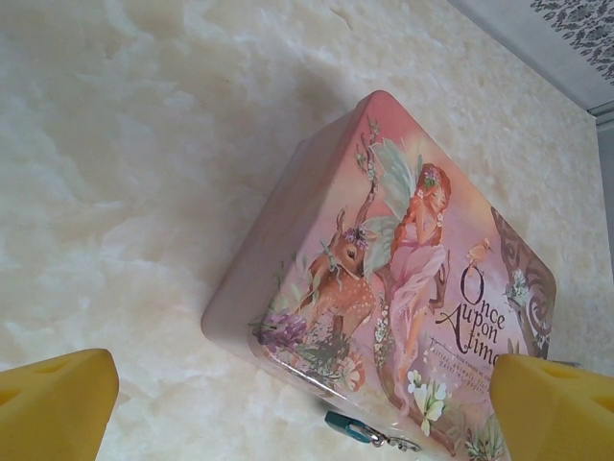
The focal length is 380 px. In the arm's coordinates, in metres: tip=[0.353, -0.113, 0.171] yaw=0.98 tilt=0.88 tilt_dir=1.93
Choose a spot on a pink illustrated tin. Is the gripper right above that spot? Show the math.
Pink illustrated tin: pixel (378, 287)
Going straight down, the gripper lands at: (147, 340)
Error right in the image ≈ 0.099 m
Error up in the image ≈ 0.030 m
Image right, in the arm's axes = (cos(yaw), sin(yaw)) = (cos(0.98), sin(0.98)) = (0.557, 0.830)
Image up, in the arm's axes = (-sin(yaw), cos(yaw)) = (-0.830, 0.557)
Move = error right × image right + error up × image up = 0.099 × (0.557, 0.830) + 0.030 × (-0.830, 0.557) = (0.030, 0.099) m
Target = tip + move = (0.353, -0.113) + (0.030, 0.099) = (0.383, -0.014) m
Distance to move = √(0.030² + 0.099²) = 0.103 m
Lined up (within 0.02 m)? 0.103 ≥ 0.02, so no
